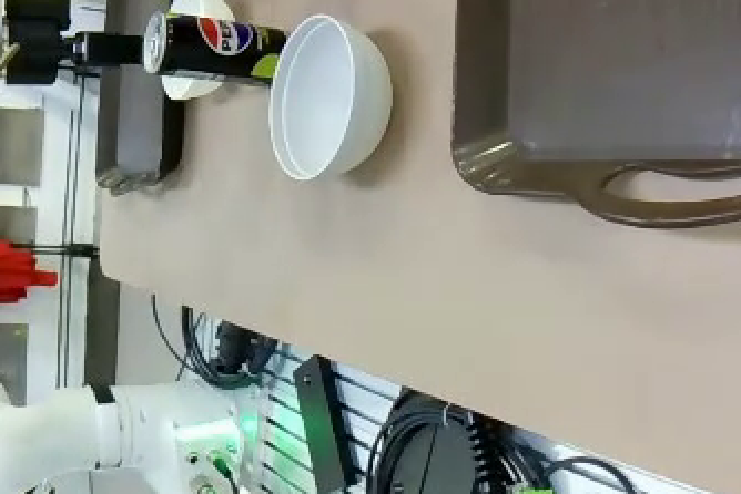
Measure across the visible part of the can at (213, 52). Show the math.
Physical size ≈ 4.7 cm
Endpoints: (210, 77), (217, 20)
Size in the image = √((217 − 210)² + (77 − 20)²) = 57 px
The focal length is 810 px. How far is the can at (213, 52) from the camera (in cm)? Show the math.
Depth = focal length × physical size ÷ size in the image = 810 × 4.7 ÷ 57 = 66.8 cm
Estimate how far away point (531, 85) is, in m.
0.406
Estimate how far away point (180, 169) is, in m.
0.885
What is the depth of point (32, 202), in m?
4.022
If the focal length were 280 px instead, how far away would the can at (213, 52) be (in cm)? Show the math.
Depth = focal length × physical size ÷ size in the image = 280 × 4.7 ÷ 57 = 23.1 cm
